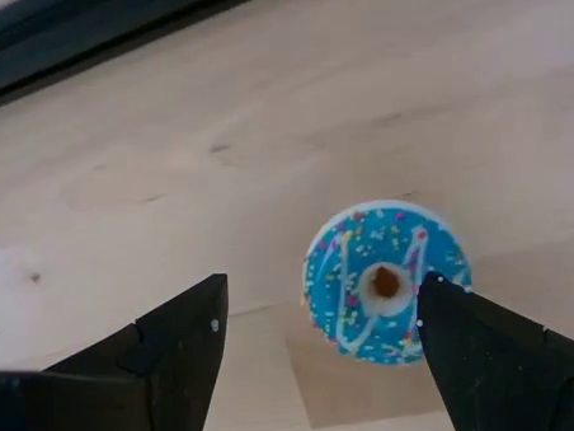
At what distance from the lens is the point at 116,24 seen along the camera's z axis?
0.128m

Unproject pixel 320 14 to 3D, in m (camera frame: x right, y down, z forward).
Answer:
(0.010, -0.062, 0.127)

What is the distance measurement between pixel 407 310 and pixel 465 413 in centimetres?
2.6

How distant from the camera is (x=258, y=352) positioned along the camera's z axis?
141 mm

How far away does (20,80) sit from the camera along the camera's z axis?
14.0cm

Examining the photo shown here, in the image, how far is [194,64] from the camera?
135 mm

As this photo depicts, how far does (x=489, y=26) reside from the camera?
12.1 cm

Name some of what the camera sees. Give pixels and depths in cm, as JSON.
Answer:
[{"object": "blue sprinkled donut", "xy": [386, 282], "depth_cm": 11.5}, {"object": "black frame rail", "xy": [55, 54], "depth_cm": 13.3}]

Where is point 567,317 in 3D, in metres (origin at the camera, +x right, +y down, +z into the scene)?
(0.084, 0.031, 0.125)

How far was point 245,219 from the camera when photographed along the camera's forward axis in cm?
13.7

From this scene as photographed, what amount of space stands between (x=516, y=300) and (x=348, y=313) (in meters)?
0.054

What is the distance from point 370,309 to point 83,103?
0.119m

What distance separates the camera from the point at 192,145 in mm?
138

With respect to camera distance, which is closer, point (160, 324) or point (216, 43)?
point (160, 324)

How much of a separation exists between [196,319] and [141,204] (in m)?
0.078

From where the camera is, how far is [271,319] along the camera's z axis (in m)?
0.139

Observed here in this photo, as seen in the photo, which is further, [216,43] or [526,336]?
[216,43]
